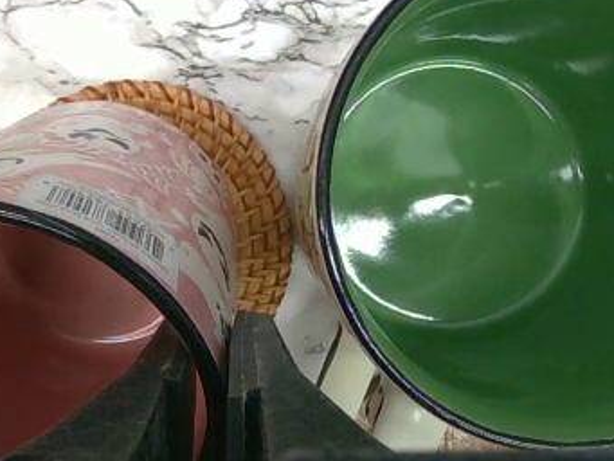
The spot at pixel (45,296) is less than 4 inches from camera, true? (Y/N)
N.
Would you say the spot at pixel (263,296) sits under 4 inches away from the camera? (Y/N)
N.
which is deeper the spot at pixel (186,150) or the spot at pixel (478,195)
The spot at pixel (478,195).
